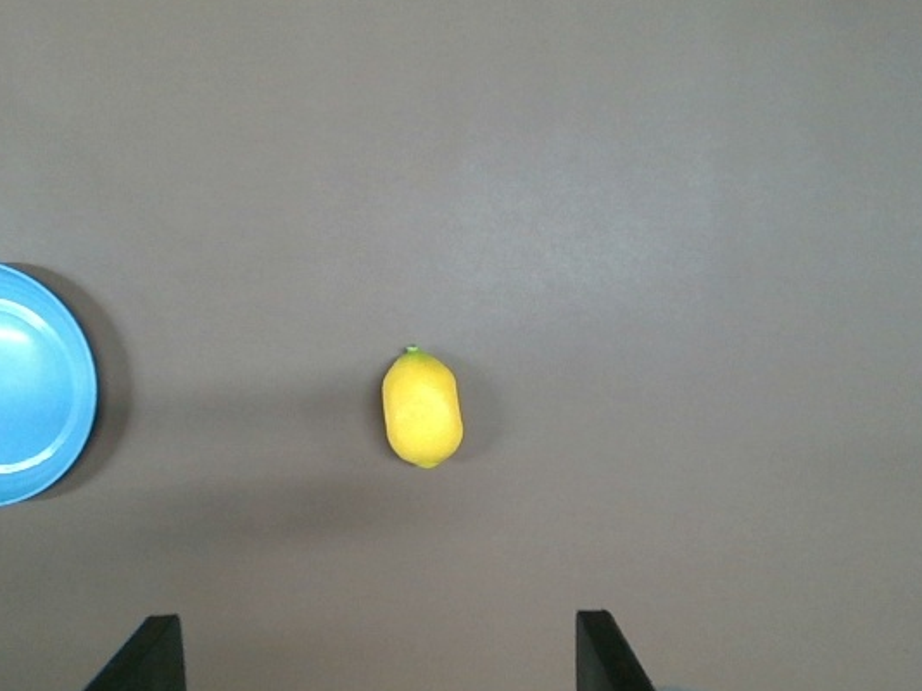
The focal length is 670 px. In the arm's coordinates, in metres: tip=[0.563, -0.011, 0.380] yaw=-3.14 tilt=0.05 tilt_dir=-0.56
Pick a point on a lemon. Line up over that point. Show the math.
Lemon: at (423, 418)
Where the gripper would land: (424, 421)
Offset right in the image ≈ -0.001 m
Offset up in the image ≈ 0.002 m
Image right, in the arm's axes = (cos(yaw), sin(yaw)) = (cos(-3.14), sin(-3.14)) = (-1.000, -0.002)
Image up, in the arm's axes = (-sin(yaw), cos(yaw)) = (0.002, -1.000)
Move = offset right * image right + offset up * image up = -0.001 * (-1.000, -0.002) + 0.002 * (0.002, -1.000) = (0.001, -0.002) m
New position = tip + move = (0.563, -0.011) + (0.001, -0.002) = (0.564, -0.013) m
Distance to move = sqrt(0.001^2 + (-0.002)^2) = 0.002 m
Already lined up (within 0.02 m)? 0.002 < 0.02, so yes
